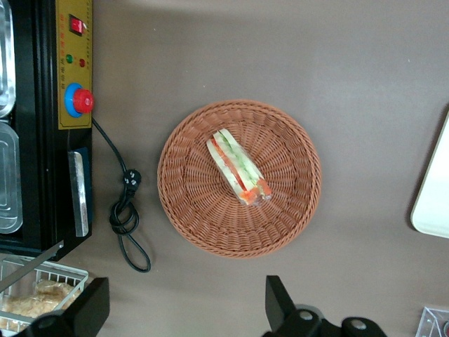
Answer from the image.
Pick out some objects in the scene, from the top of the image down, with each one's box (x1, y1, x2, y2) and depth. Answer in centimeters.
- black toaster oven: [0, 0, 93, 260], 40.7 cm
- brown wicker basket: [158, 100, 321, 258], 54.1 cm
- white tray: [411, 114, 449, 238], 52.4 cm
- black power cord: [92, 118, 151, 273], 52.6 cm
- clear plastic container: [0, 121, 22, 234], 43.7 cm
- wrapped sandwich: [207, 129, 272, 205], 41.6 cm
- clear plastic box: [0, 256, 88, 337], 59.1 cm
- bagged bread: [0, 280, 81, 331], 57.1 cm

